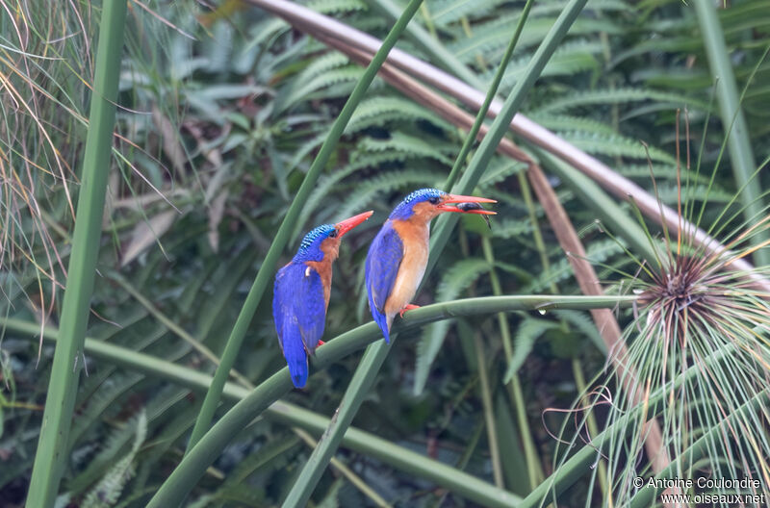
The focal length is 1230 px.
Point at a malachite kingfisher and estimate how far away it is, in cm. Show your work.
Pixel: (307, 294)
Endpoints: (292, 381), (328, 225)
Apparent size = sqrt((328 - 292)^2 + (381 - 225)^2) = 160 px
Actual size ≈ 10.0 cm
Depth = focal length * actual size / apparent size = 1230 * 10.0 / 160 = 76.9 cm
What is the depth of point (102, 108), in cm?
73.7
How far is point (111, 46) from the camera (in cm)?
73.9
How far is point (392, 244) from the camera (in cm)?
75.4
